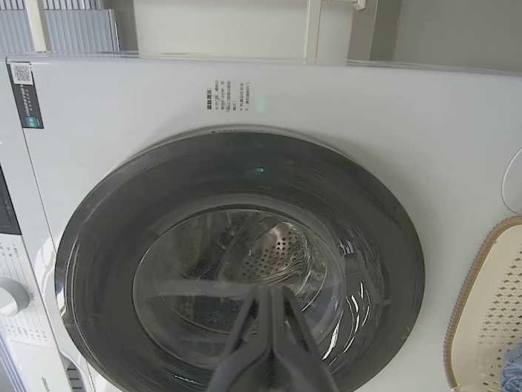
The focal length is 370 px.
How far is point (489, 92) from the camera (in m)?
0.395
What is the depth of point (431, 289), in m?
0.521
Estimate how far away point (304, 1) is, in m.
1.115
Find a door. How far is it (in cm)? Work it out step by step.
Pixel: (96, 266)
Edge pixels: (62, 293), (418, 241)
Size in the image = sqrt((418 - 62)^2 + (293 - 241)^2) = 360 px
True size: about 42.7 cm
Depth = focal length * true size / size in the image = 370 * 42.7 / 360 = 43.9 cm
